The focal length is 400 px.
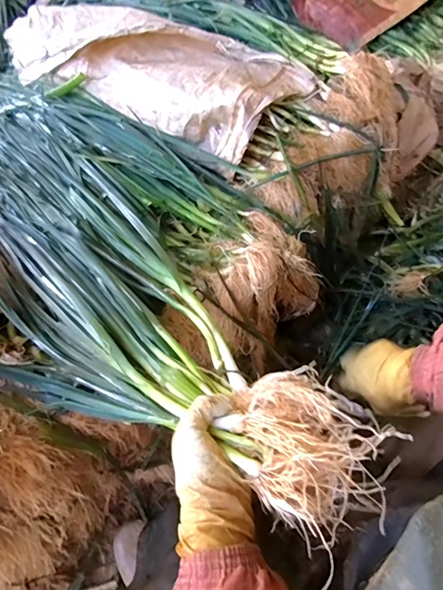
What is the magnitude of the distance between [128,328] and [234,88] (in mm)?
407

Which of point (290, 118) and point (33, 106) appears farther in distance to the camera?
point (33, 106)

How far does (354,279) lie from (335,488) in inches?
21.89

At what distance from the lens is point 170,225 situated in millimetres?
647

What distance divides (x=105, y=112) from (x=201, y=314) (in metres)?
0.461

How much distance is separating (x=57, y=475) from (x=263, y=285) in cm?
35.9

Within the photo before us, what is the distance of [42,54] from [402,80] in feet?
2.386

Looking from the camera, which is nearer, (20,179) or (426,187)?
(20,179)

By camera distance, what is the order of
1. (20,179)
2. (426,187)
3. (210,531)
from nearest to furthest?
(210,531) → (20,179) → (426,187)

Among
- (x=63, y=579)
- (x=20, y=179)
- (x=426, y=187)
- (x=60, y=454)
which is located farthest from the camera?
(x=426, y=187)

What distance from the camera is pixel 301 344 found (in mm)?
833

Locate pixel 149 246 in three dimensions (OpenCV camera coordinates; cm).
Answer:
(-9.9, -6.6, 54.5)

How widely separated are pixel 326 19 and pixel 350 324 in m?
1.257

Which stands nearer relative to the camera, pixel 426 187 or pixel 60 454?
pixel 60 454

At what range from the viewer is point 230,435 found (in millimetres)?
353

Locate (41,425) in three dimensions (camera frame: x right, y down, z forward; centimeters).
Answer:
(-22.0, 16.0, 48.7)

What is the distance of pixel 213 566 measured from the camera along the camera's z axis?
287 mm

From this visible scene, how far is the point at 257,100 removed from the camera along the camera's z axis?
0.608 m

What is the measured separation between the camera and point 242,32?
29.14 inches

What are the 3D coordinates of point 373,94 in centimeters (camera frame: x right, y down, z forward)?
(25.2, -33.3, 66.3)

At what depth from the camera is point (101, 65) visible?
69.2cm

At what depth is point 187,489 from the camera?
327mm

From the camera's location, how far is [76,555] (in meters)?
0.621
